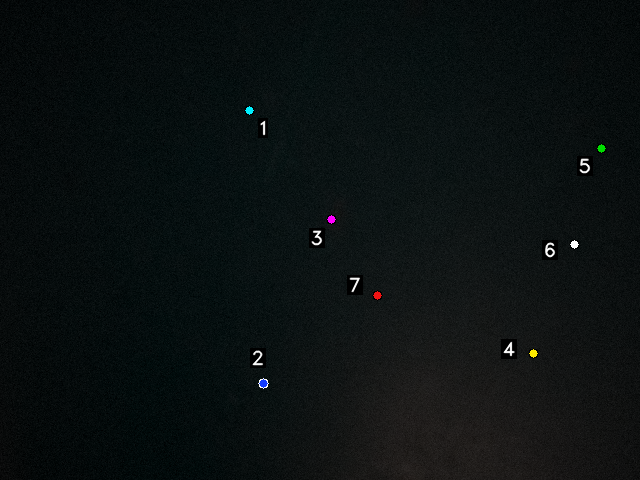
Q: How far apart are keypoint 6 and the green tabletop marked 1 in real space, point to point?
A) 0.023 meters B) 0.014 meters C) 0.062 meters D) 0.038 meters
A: D)
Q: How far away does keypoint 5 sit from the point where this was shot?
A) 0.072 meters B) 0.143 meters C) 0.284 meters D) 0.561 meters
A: A)
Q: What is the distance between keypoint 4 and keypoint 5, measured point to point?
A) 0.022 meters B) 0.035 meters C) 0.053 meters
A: A)
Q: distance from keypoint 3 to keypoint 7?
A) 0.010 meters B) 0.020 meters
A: A)
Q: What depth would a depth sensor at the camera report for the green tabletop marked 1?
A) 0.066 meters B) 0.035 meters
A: A)
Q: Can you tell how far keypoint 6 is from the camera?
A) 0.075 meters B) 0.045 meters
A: A)
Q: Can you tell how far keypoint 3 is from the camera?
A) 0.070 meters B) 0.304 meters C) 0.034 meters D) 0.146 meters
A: A)
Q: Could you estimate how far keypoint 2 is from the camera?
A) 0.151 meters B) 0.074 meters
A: B)
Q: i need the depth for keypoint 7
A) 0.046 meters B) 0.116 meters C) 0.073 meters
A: C)
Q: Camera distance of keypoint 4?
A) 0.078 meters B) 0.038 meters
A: A)
